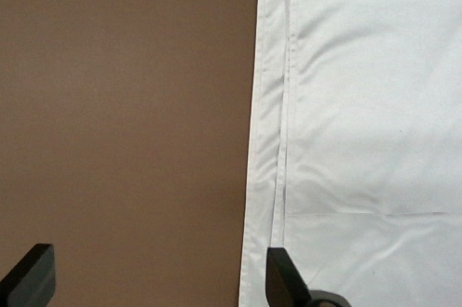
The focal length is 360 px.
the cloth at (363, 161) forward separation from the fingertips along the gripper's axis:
358 millimetres
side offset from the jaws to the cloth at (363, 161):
right 271 millimetres
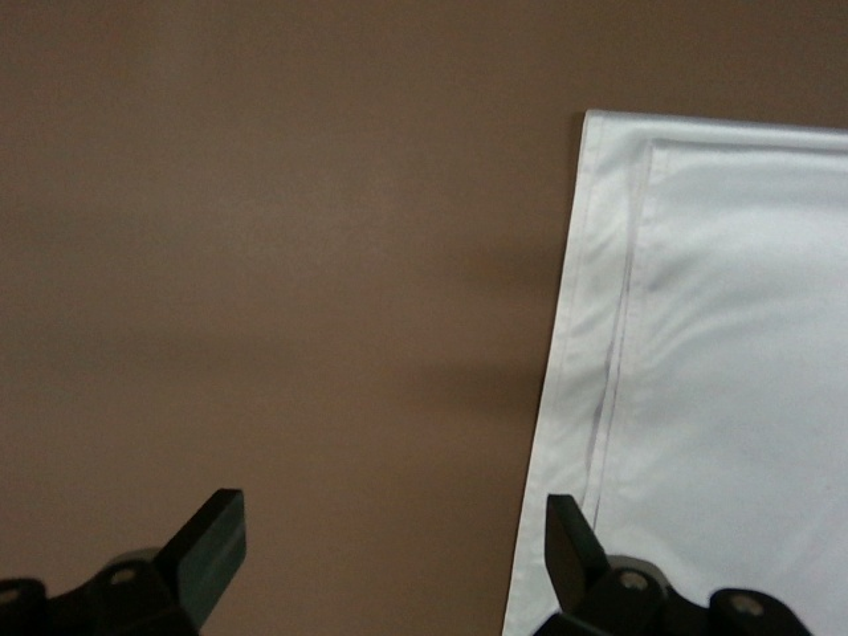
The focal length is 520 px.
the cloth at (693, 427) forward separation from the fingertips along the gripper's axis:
207 millimetres
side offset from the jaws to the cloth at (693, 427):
right 204 millimetres
